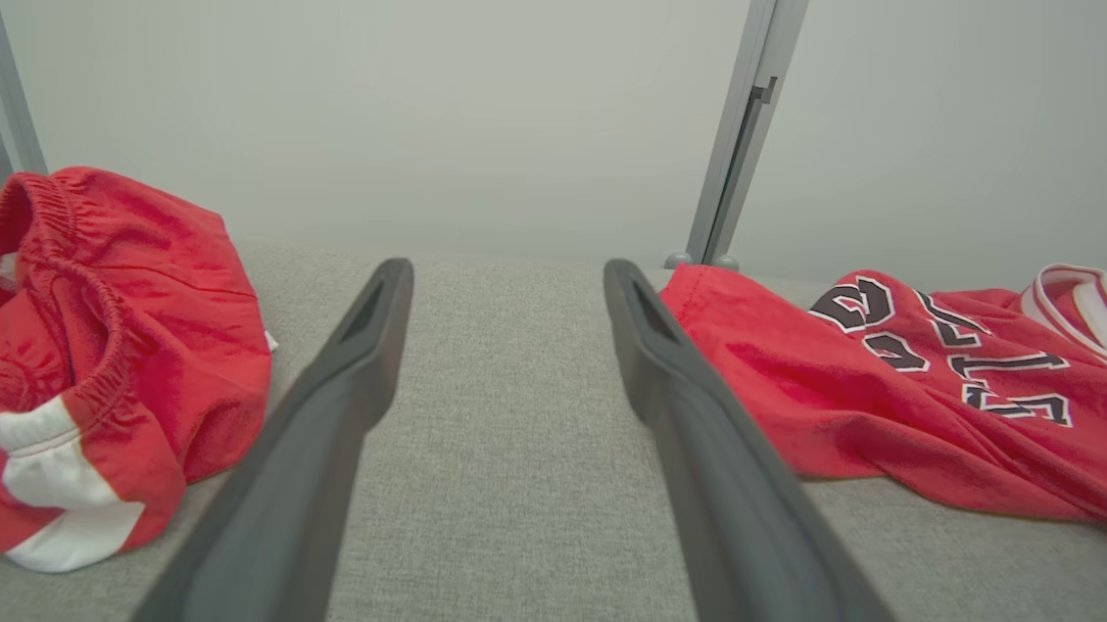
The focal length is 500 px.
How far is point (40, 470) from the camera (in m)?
0.163
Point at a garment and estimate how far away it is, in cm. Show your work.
Pixel: (78, 283)
Endpoints: (11, 558), (173, 196)
Size in the image = sqrt((173 - 11)^2 + (558 - 196)^2) = 397 px
Physical size ≈ 17.1 cm
Distance = focal length * physical size / size in the image = 500 * 17.1 / 397 = 21.5 cm
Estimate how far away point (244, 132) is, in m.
0.699
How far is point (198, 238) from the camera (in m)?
0.276
